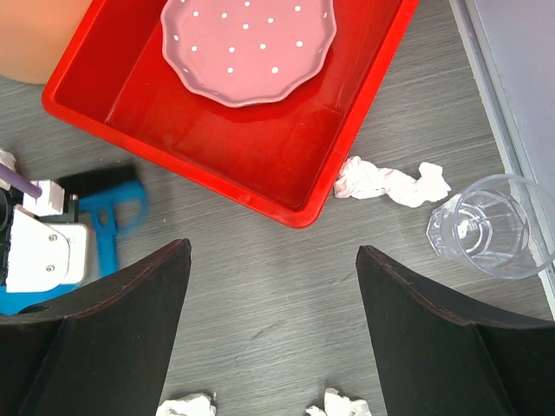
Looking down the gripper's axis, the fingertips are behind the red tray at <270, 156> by 20 centimeters.
